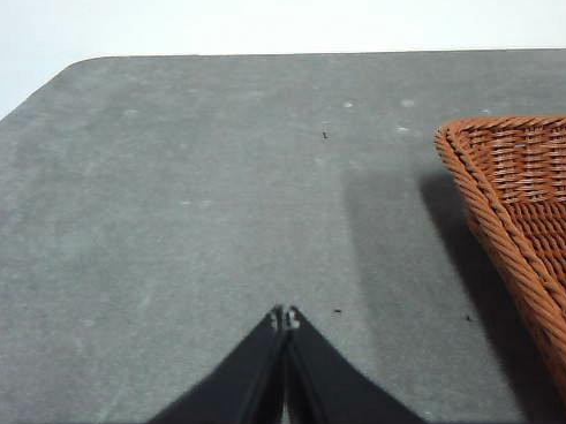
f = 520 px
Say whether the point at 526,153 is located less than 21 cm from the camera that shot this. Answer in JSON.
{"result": false}
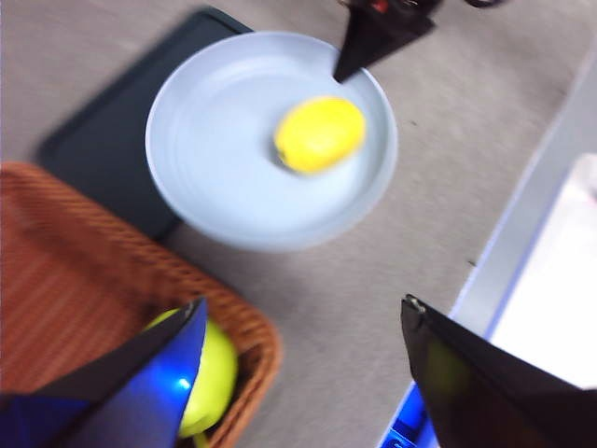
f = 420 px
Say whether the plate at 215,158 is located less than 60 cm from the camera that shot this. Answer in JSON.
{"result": true}
